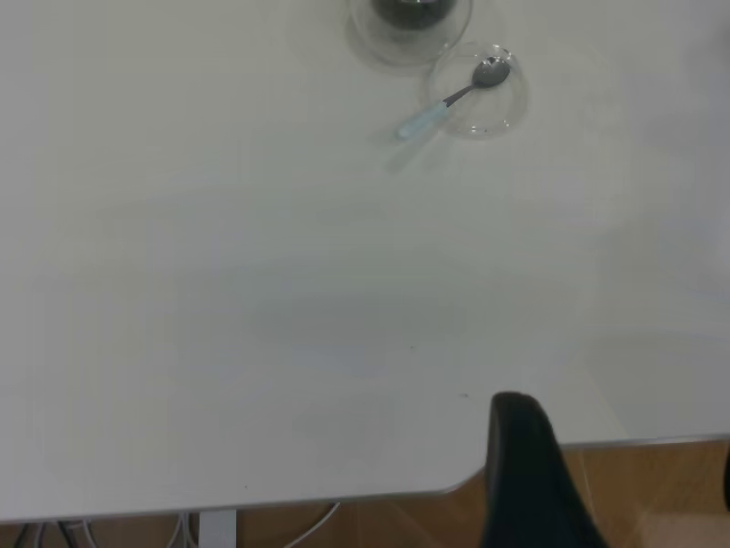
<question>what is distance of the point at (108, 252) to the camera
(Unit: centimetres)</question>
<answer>51.5 centimetres or so.</answer>
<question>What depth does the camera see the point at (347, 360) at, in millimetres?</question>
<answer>488 millimetres from the camera.</answer>
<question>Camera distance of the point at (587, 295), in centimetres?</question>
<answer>I'd say 51.4 centimetres.</answer>
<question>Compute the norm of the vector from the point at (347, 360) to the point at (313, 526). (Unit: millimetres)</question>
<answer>About 1017 millimetres.</answer>
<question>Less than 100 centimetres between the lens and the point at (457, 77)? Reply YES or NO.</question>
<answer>YES</answer>
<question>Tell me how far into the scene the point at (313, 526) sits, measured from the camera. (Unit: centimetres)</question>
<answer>The camera is 140.2 centimetres from the point at (313, 526).</answer>
